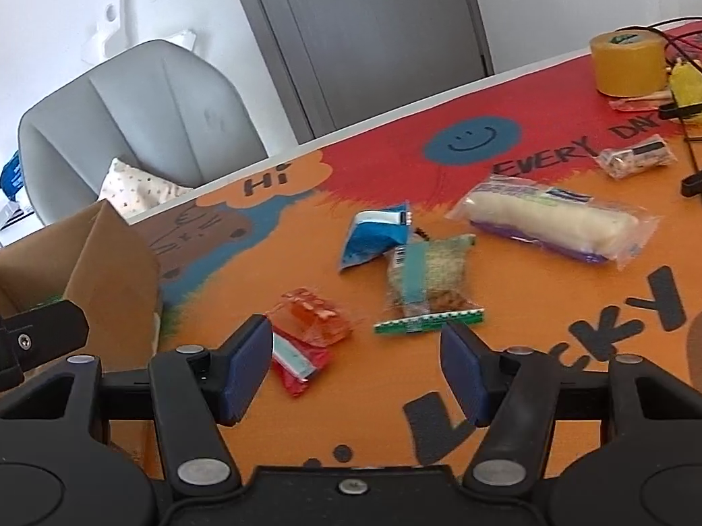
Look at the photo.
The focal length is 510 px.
Q1. A robot computes the horizontal offset from the blue packet near (373, 234) to the yellow tape roll in image pixels, with x increasing rightward. Is that offset positive or negative?
A1. positive

Q2. Tapping the yellow tape roll on its right side as the camera sees it: will that move the yellow tape roll away from the blue packet near (373, 234)?
A2. no

